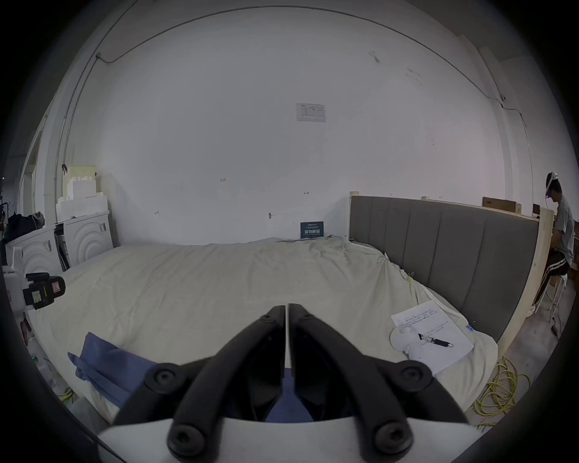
Tell me: the spot at (222, 104) or the spot at (406, 280), which is nearer the camera?
=> spot at (406, 280)
How far into the scene is the spot at (279, 135), counting from the camera? In mm, please. Roughly is fine. Digits only.
=> 1124
How far does the camera sit from the spot at (331, 154)? In mm, please. Roughly is fine. Digits only.
=> 1179
